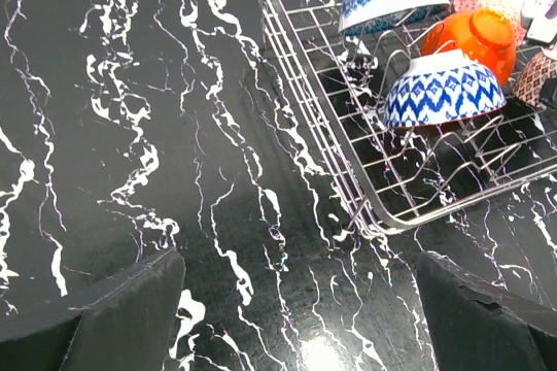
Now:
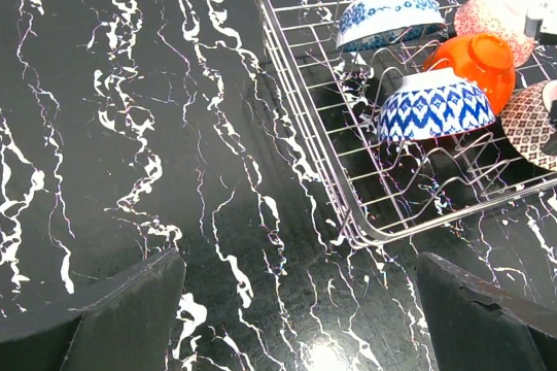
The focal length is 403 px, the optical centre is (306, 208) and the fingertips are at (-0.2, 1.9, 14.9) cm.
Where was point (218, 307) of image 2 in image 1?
[217, 304]
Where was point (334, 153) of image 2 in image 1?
[345, 138]
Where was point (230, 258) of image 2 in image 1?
[229, 253]
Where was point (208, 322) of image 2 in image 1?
[206, 320]
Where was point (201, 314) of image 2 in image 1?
[199, 312]
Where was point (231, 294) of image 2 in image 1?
[230, 290]
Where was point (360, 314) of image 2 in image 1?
[364, 312]
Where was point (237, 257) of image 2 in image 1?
[236, 252]
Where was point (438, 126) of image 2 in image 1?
[454, 109]
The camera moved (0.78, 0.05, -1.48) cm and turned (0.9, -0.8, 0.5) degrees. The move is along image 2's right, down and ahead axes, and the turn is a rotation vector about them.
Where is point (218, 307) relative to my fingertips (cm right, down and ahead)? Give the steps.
Match in image 1: (217, 304)
Lens distortion: small
Corrected for the turn = (217, 304) rotated by (-0.9, 0.8, -0.5) degrees = (223, 311)
Disparity in x = 223 − 218 = 5 px, too small to triangulate
Estimated depth ≈ 37.0 cm
Right of the camera = (x − centre x) × depth / focal length = (218 − 306) × 37.0 / 403 = -8.1 cm
Down from the camera = (y − centre y) × depth / focal length = (307 − 208) × 37.0 / 403 = 9.1 cm
Offset = (right, down, depth) − fingertips = (-8.1, 9.1, 37.0) − (-0.2, 1.9, 14.9) = (-7.9, 7.2, 22.1) cm
If I closed now, would that point be between the fingertips? no
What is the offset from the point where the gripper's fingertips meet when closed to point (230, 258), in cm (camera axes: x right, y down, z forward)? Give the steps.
Match in image 1: (229, 253)
Lens distortion: small
Corrected for the turn = (229, 253) rotated by (-0.9, 0.8, -0.5) degrees = (235, 260)
Disparity in x = 235 − 230 = 5 px, too small to triangulate
Estimated depth ≈ 38.9 cm
Right of the camera = (x − centre x) × depth / focal length = (230 − 306) × 38.9 / 403 = -7.3 cm
Down from the camera = (y − centre y) × depth / focal length = (258 − 208) × 38.9 / 403 = 4.8 cm
Offset = (right, down, depth) − fingertips = (-7.3, 4.8, 38.9) − (-0.2, 1.9, 14.9) = (-7.1, 2.9, 24.0) cm
If I closed now, would that point be between the fingertips? no
